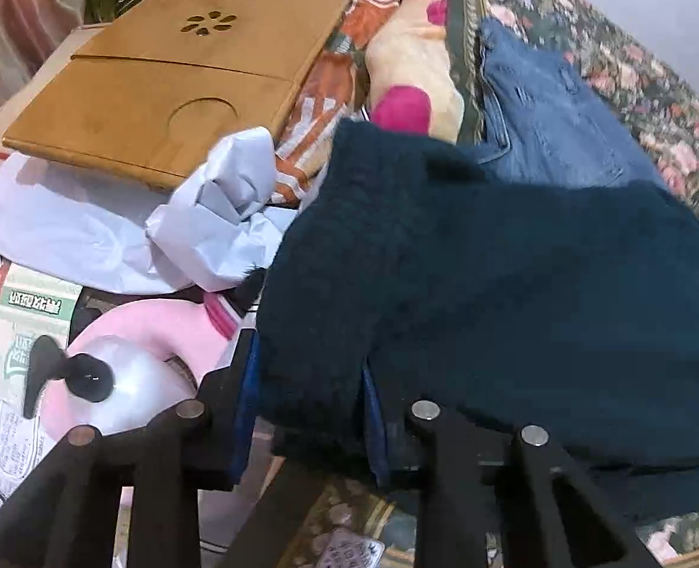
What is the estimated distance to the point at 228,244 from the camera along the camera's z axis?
0.26 metres

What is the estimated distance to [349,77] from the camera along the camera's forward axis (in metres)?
0.42

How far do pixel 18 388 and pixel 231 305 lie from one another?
0.26m

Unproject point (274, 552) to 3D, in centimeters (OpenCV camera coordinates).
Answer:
(-3.0, 12.7, 13.6)

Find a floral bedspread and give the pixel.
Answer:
(674,115)

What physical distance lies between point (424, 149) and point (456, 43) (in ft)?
1.09

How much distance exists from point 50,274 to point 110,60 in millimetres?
269

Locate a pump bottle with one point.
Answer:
(107, 383)

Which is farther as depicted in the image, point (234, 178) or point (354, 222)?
point (234, 178)

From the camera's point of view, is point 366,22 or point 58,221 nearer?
point 58,221

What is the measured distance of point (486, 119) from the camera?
32.1cm

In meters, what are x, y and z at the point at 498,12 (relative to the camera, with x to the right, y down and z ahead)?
(0.248, -0.407, 0.420)

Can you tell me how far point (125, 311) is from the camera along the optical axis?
0.27m

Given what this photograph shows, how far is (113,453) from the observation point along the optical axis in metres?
0.06

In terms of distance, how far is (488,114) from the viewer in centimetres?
32.6

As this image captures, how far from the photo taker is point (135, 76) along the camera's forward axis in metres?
0.31

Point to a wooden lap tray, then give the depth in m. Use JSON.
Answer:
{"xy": [173, 73], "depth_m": 0.315}

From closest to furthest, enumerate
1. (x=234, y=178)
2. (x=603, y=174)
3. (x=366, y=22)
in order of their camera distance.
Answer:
(x=234, y=178)
(x=603, y=174)
(x=366, y=22)

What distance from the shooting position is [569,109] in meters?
0.36

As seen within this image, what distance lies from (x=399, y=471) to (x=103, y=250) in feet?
1.19

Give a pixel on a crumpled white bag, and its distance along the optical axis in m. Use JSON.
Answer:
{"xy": [215, 222], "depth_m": 0.245}
